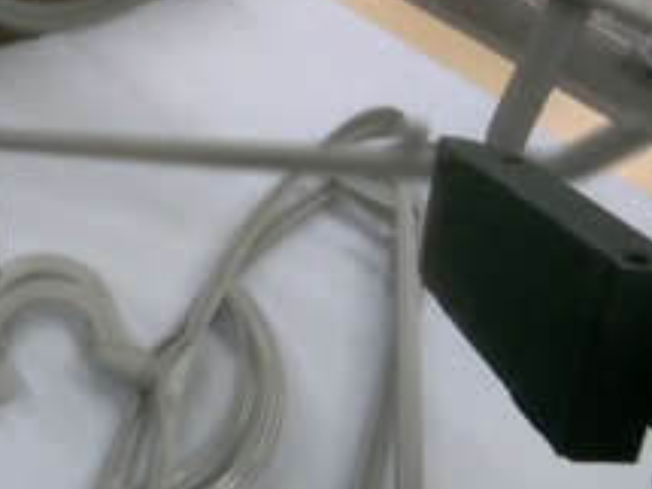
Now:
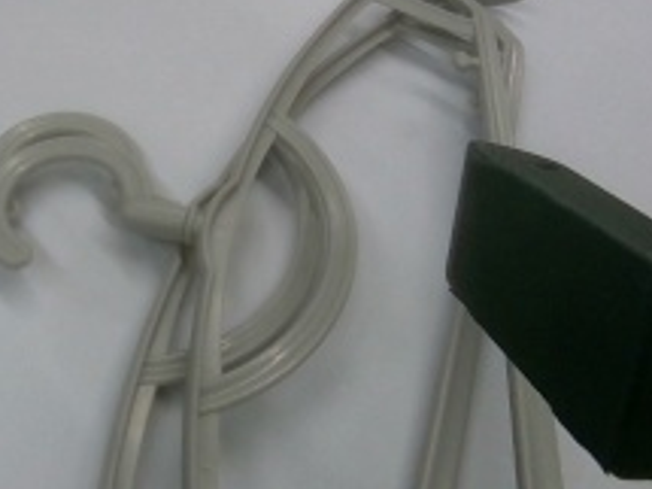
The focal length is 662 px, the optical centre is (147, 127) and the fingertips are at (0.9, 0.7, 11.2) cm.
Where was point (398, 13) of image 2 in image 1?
[334, 180]
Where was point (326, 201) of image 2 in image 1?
[261, 352]
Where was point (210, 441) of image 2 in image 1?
out of view
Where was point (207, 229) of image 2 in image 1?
[165, 373]
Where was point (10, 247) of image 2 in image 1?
out of view
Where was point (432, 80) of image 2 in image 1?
[359, 240]
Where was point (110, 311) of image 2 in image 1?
[78, 444]
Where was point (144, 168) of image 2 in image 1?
[113, 313]
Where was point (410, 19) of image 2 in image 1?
[345, 186]
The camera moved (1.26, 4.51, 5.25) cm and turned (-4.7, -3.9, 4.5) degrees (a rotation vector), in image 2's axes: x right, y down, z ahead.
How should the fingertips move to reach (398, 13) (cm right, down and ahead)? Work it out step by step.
In image 1: (334, 180)
Lens distortion: small
Corrected for the turn = (334, 180) rotated by (4.7, 3.9, -4.5) degrees = (385, 109)
Shift in y = 109 - 13 = 96 px
Pixels from centre = 109 - 127 = -18 px
Depth = (focal length × move down - pixels from centre × move ahead) / shift = (662 × 4.51 - (-18) × 5.25) / 96 = (2985.62 - (-94.5)) / 96 = 3080.12 / 96 = 32.1 cm
Right of the camera = (x - centre x) × depth / focal length = (398 - 147) × 32.1 / 662 = 12.2 cm
Down from the camera = (y - centre y) × depth / focal length = (13 - 127) × 32.1 / 662 = -5.5 cm
Offset = (right, down, depth) - fingertips = (12.2, -5.5, 32.1) - (0.9, 0.7, 11.2) = (11.3, -6.2, 20.9) cm
Between the fingers? no
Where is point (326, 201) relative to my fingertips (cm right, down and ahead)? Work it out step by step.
In image 1: (261, 352)
Lens distortion: small
Corrected for the turn = (261, 352) rotated by (4.7, 3.9, -4.5) degrees = (320, 285)
Shift in y = 285 - 201 = 84 px
Pixels from centre = 285 - 127 = 158 px
Depth = (focal length × move down - pixels from centre × move ahead) / shift = (662 × 4.51 - 158 × 5.25) / 84 = (2985.62 - 829.5) / 84 = 2156.12 / 84 = 25.7 cm
Right of the camera = (x - centre x) × depth / focal length = (326 - 147) × 25.7 / 662 = 6.9 cm
Down from the camera = (y - centre y) × depth / focal length = (201 - 127) × 25.7 / 662 = 2.9 cm
Offset = (right, down, depth) - fingertips = (6.9, 2.9, 25.7) - (0.9, 0.7, 11.2) = (6.0, 2.2, 14.5) cm
Between the fingers? no
